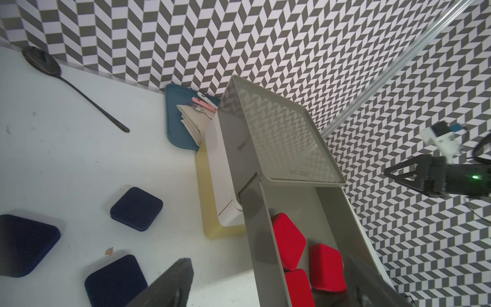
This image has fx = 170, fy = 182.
1. How far must you still advance to be level with the dark blue tray at (178, 120)?
A. 89 millimetres
B. 183 millimetres
C. 43 millimetres
D. 377 millimetres
D
2. Is the dark blue tray at (178, 120) found on the right side of the jaws from the camera's view?
A. Yes
B. No
B
